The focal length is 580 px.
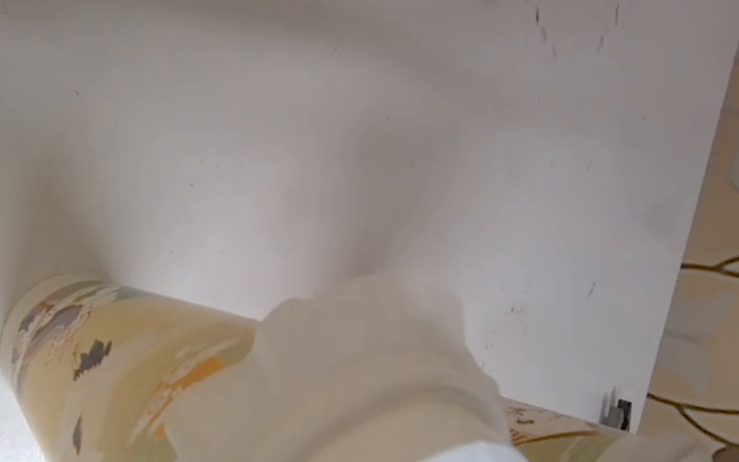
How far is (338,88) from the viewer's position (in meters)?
0.316

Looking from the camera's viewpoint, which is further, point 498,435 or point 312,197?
point 312,197

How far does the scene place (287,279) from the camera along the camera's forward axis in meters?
0.306

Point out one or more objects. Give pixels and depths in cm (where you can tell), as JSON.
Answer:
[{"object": "leak-proof paper", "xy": [358, 327]}, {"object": "red-orange cup", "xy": [133, 400], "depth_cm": 12.1}]

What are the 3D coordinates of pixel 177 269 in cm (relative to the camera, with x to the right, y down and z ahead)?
(-8.7, 1.5, 25.5)

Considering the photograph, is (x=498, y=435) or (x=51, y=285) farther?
(x=51, y=285)

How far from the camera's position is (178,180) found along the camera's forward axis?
0.825 ft

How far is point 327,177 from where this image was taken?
1.044 ft

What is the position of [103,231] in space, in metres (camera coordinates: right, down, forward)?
(-0.110, -0.002, 0.226)

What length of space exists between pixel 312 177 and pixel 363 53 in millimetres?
65

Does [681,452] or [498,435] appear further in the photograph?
[681,452]

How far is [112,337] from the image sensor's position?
0.487 ft

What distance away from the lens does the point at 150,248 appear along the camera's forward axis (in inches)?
9.61

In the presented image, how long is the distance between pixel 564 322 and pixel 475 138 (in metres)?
0.202

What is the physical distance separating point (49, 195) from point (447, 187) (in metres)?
0.250

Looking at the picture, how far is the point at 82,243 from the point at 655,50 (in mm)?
486

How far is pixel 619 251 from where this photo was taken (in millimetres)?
581

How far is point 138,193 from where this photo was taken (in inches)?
9.36
